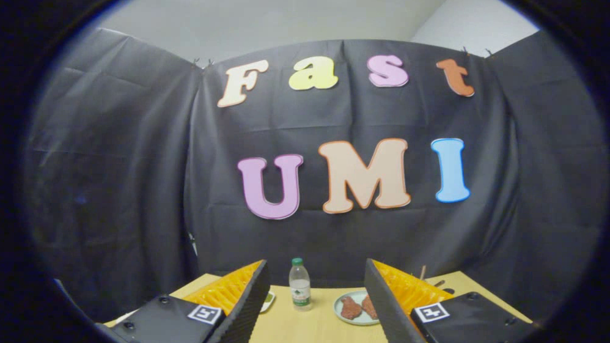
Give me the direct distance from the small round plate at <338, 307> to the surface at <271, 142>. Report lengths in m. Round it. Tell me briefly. 0.78 meters
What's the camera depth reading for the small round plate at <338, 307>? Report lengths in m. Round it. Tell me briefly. Depth: 0.48 meters.
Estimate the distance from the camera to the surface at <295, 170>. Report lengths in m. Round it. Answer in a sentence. The camera is 0.83 meters from the surface at <295, 170>.
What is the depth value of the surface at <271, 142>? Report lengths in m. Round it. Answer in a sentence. The surface at <271, 142> sits about 0.87 meters away.
